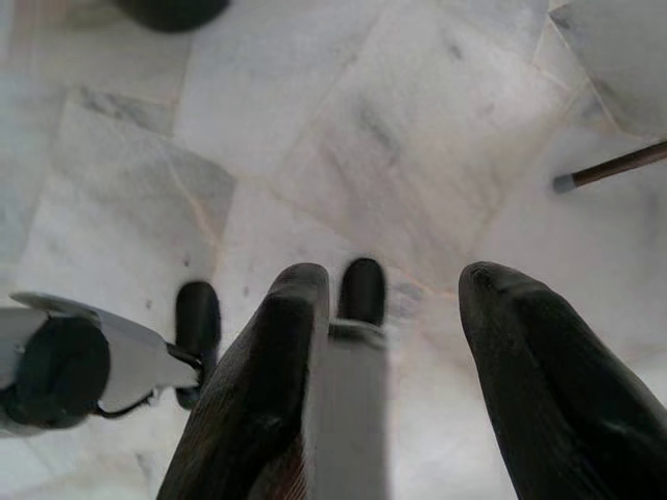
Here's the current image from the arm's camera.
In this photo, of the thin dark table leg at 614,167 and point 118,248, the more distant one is point 118,248.
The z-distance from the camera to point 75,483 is 71.3 centimetres.
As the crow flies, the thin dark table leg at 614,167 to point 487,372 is 61.1 centimetres.
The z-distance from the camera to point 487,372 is 8.2 centimetres.
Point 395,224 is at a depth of 66.9 centimetres.
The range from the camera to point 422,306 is 66.7 centimetres.
